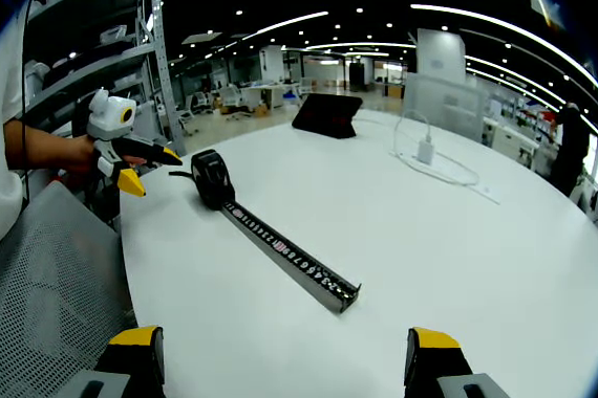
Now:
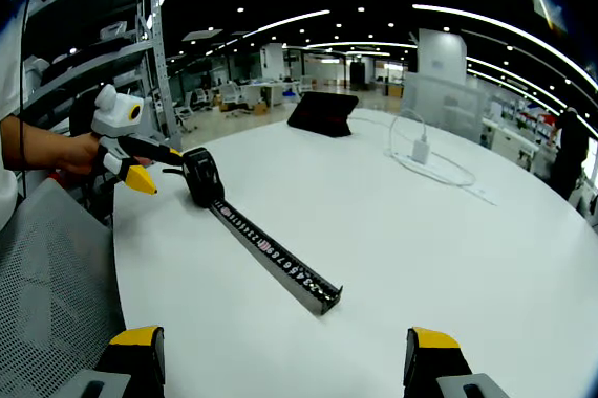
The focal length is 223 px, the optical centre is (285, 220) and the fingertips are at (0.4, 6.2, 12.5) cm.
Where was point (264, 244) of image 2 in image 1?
[280, 245]
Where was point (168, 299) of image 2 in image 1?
[175, 300]
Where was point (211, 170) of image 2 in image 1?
[222, 172]
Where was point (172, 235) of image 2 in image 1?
[181, 236]
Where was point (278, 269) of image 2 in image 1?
[295, 269]
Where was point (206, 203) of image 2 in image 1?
[217, 205]
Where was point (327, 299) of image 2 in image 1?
[346, 297]
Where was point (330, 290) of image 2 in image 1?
[349, 289]
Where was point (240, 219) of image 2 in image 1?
[253, 220]
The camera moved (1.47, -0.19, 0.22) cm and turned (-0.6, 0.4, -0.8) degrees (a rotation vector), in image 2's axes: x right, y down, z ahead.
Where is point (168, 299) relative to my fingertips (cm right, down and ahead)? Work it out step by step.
In image 1: (175, 300)
Lens distortion: too large to triangulate
Estimated depth: about 20.0 cm
Right of the camera: about -12.3 cm
Down from the camera: about 8.2 cm
Offset = (right, down, depth) - fingertips = (-12.3, 8.2, 20.0) - (0.4, 6.2, 12.5) = (-12.7, 2.0, 7.5) cm
Between the fingers? no
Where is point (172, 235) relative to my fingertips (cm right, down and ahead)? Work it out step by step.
In image 1: (181, 236)
Lens distortion: small
Corrected for the turn = (181, 236) rotated by (0.6, -0.4, 0.8) degrees = (179, 232)
Shift in x = 179 - 172 = 7 px, too small to triangulate
Estimated depth: about 28.4 cm
Right of the camera: about -15.9 cm
Down from the camera: about 2.0 cm
Offset = (right, down, depth) - fingertips = (-15.9, 2.0, 28.4) - (0.4, 6.2, 12.5) = (-16.3, -4.2, 15.9) cm
Between the fingers? no
